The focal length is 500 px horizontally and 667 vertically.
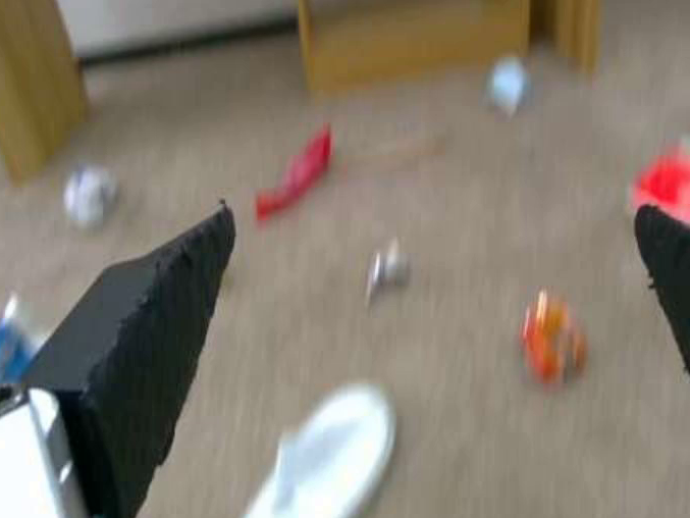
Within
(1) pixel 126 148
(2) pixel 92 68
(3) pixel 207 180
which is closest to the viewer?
(3) pixel 207 180

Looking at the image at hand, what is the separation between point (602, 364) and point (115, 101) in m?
1.390

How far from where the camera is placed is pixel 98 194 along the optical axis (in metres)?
1.004

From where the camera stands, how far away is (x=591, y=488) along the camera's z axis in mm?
489

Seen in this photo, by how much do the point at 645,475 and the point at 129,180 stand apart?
1.045m

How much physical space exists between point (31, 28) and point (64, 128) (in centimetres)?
19.5

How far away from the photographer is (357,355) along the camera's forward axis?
0.668m

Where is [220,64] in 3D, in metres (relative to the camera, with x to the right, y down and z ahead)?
(-0.382, -0.456, 1.552)

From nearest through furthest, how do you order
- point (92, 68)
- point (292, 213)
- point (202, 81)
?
1. point (292, 213)
2. point (202, 81)
3. point (92, 68)

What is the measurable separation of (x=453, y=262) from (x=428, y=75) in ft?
1.992

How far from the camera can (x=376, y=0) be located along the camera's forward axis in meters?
1.465

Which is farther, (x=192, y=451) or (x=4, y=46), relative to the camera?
(x=4, y=46)

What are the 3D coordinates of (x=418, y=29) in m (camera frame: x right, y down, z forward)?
(0.195, -0.454, 1.252)

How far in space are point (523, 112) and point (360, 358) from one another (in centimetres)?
63.1

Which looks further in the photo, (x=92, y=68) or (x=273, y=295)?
(x=92, y=68)

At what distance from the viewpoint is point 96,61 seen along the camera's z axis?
169.0cm

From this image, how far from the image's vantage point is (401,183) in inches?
36.51

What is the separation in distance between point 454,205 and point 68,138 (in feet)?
3.405

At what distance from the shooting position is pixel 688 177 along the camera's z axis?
70.3 cm

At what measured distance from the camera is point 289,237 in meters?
0.874

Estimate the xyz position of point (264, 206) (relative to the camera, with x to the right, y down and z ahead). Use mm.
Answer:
(-143, -73, 909)

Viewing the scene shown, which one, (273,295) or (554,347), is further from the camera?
(273,295)

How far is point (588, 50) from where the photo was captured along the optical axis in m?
1.081
